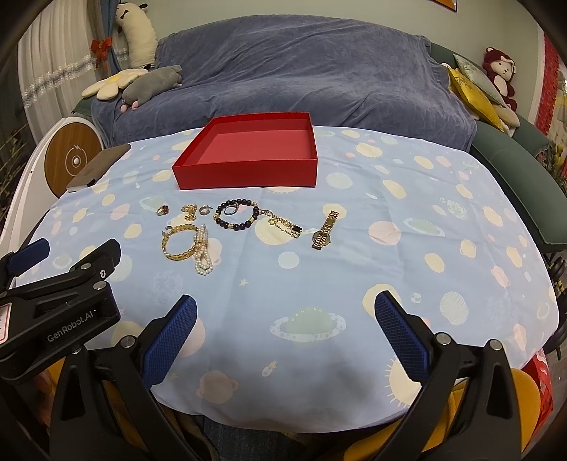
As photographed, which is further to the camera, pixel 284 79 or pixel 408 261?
pixel 284 79

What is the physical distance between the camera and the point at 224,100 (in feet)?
2.822

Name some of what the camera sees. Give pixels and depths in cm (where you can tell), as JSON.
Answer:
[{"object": "dark bead bracelet", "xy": [236, 215]}, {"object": "gold watch", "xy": [325, 229], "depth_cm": 28.6}, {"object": "gold chain", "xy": [284, 223]}, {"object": "gold bangle", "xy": [181, 241]}, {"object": "empty red box", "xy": [245, 176], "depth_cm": 33.3}, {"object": "pearl strand", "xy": [203, 257]}]

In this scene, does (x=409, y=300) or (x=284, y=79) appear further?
(x=284, y=79)

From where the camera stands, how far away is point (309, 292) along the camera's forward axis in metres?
0.228

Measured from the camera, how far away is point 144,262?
0.253 m

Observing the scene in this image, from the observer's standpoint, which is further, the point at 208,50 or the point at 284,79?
the point at 208,50

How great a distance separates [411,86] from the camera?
3.001ft

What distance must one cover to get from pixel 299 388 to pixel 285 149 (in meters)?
0.413

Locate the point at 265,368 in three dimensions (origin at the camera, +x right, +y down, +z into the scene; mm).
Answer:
(-17, 128, 174)

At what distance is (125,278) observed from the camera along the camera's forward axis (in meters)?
0.234

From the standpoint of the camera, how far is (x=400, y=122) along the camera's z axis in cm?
82.6

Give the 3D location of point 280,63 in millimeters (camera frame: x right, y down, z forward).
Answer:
(-23, -981, 1012)

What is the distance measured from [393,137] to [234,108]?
71.2 cm

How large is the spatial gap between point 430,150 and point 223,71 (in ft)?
4.147

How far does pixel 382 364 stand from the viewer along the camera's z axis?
6.61 inches

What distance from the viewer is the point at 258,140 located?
1.533ft

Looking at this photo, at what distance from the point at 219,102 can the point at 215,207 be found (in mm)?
804
